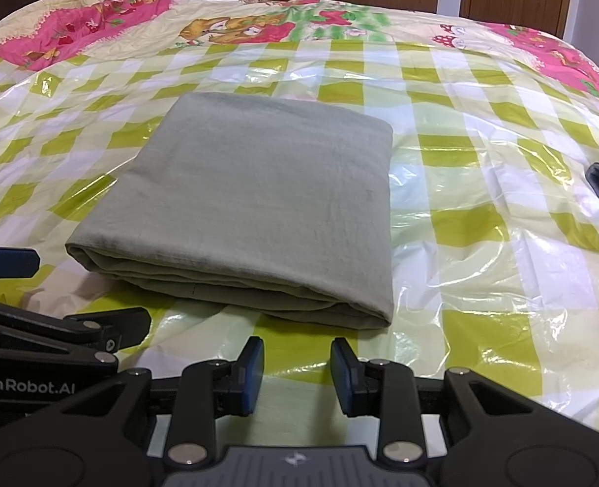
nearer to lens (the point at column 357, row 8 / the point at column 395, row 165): the point at column 395, row 165
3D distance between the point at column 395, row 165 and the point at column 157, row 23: 95.7 centimetres
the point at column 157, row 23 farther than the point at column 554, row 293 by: 68.8 centimetres
